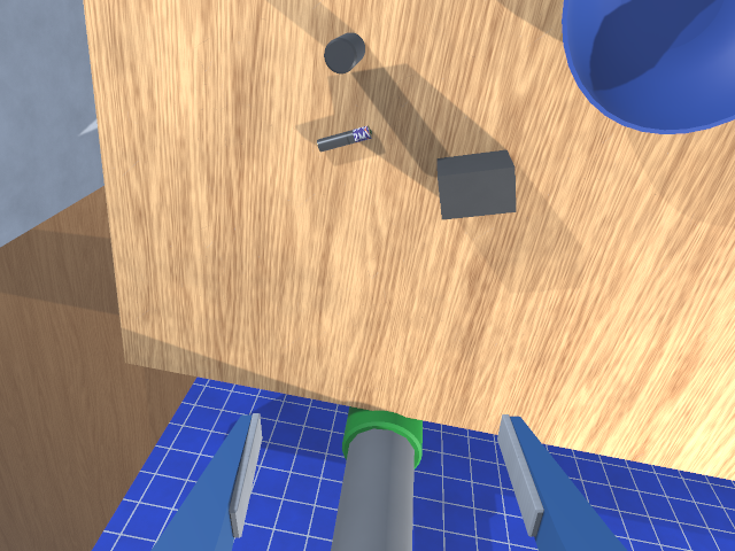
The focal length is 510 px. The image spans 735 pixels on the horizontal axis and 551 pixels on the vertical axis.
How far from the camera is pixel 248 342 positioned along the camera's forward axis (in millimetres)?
534

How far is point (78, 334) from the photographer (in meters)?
1.447

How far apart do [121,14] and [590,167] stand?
1.267ft

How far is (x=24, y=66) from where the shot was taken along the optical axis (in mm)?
732

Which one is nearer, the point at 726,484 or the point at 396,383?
the point at 396,383

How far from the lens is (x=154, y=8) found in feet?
1.264

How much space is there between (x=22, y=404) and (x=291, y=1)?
1.739 meters

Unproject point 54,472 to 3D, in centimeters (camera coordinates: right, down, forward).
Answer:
(-109.4, 68.9, 177.3)

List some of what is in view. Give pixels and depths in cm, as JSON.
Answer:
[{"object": "cylinder", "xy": [345, 53], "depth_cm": 33.6}, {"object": "block", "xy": [477, 185], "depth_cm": 37.7}, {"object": "battery", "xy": [345, 138], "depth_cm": 40.7}]

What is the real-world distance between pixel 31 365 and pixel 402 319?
1.487 metres

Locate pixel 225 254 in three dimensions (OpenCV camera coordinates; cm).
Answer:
(-13.5, -2.0, 48.5)

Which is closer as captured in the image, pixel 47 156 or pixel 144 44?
pixel 144 44

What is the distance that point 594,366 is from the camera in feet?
1.644

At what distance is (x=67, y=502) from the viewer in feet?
6.076

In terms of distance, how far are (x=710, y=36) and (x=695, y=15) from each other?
0.018 metres

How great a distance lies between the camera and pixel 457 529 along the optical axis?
2.272ft

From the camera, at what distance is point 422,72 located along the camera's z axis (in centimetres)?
38.7

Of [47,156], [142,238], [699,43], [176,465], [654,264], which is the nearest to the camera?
[699,43]
